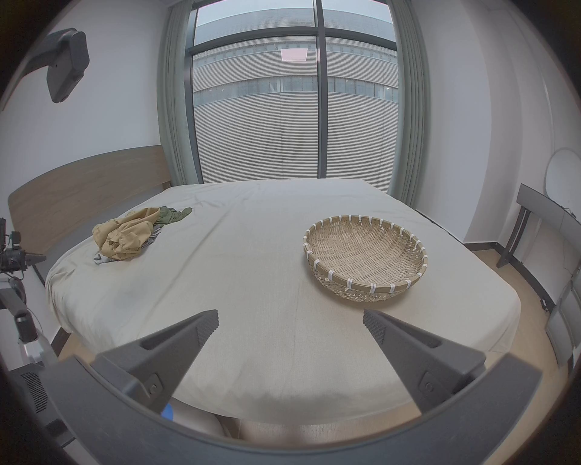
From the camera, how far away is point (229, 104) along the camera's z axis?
1338 mm

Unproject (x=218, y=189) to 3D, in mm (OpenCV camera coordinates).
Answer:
(-563, -348, 1154)

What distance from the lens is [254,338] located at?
22.2 cm

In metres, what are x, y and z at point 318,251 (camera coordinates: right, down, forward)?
(0.072, 0.046, 0.391)

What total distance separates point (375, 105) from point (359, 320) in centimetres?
191.7

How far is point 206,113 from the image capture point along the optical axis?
1374mm

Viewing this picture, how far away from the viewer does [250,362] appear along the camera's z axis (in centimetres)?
18.6

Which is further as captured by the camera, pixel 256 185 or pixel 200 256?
pixel 256 185

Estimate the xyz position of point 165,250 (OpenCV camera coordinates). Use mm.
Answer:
(-420, 59, 444)

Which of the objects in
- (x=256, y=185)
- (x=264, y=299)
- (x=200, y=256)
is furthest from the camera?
(x=256, y=185)

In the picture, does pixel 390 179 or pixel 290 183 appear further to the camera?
pixel 390 179

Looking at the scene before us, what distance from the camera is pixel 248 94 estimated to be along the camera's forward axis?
1291 mm

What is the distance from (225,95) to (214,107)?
0.590 ft

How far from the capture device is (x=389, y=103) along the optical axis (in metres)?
1.173

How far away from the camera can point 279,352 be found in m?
0.202

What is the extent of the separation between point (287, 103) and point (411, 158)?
1403 mm

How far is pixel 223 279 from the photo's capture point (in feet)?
1.117

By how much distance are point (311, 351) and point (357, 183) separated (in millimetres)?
1289

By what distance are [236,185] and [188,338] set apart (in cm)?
133.7

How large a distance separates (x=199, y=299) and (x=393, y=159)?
2009 mm

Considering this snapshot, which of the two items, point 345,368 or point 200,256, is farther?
point 200,256

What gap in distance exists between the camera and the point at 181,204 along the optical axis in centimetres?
87.0

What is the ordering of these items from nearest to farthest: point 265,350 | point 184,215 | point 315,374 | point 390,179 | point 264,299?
point 315,374, point 265,350, point 264,299, point 184,215, point 390,179
